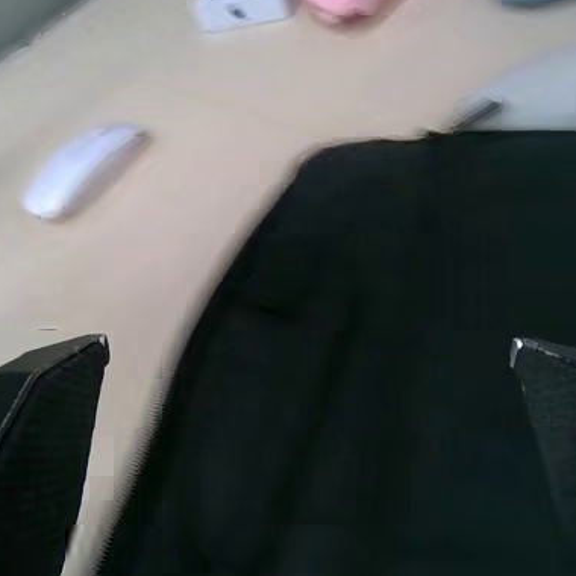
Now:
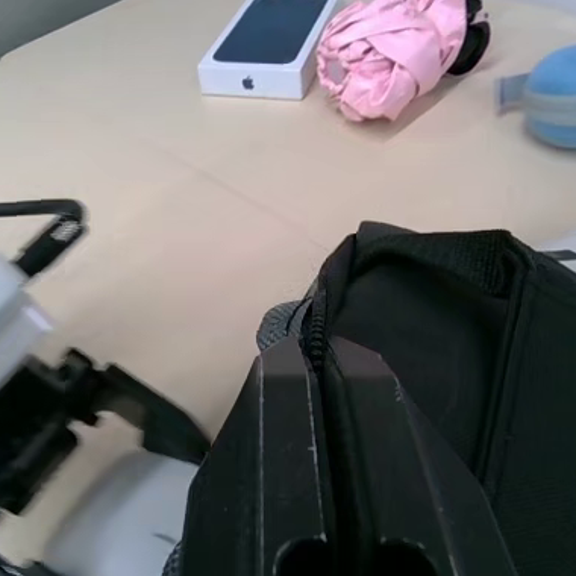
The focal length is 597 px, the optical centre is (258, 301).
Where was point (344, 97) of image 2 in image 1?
[319, 2]
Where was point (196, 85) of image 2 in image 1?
[196, 26]
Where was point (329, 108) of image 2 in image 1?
[314, 20]
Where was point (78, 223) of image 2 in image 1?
moved
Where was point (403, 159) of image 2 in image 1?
[379, 47]
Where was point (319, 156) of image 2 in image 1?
[303, 61]
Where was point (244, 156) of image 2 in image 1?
[238, 76]
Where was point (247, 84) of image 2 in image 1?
[239, 14]
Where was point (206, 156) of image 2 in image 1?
[205, 83]
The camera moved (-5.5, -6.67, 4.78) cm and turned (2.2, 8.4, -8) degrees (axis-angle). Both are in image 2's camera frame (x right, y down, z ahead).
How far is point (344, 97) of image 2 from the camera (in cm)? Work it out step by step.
Match in image 1: (319, 2)
Lens distortion: small
Corrected for the turn = (319, 2) rotated by (-2.2, -8.4, 8) degrees = (270, 38)
Parallax in x = 270 - 344 = -74 px
Pixels from centre = 270 - 258 = 12 px
Depth = (focal length * move right - pixels from centre * move ahead) / parallax = (597 * (-5.5) - 12 * 4.78) / (-74) = (-3283.5 - 57.36) / (-74) = -3340.86 / (-74) = 45.1 cm
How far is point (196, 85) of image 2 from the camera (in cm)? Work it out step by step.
Match in image 1: (196, 26)
Lens distortion: small
Corrected for the turn = (196, 26) rotated by (-2.2, -8.4, 8) degrees = (146, 36)
Parallax in x = 146 - 196 = -50 px
Pixels from centre = 146 - 258 = -112 px
Depth = (focal length * move right - pixels from centre * move ahead) / parallax = (597 * (-5.5) - (-112) * 4.78) / (-50) = (-3283.5 - (-535.36)) / (-50) = -2748.14 / (-50) = 55.0 cm
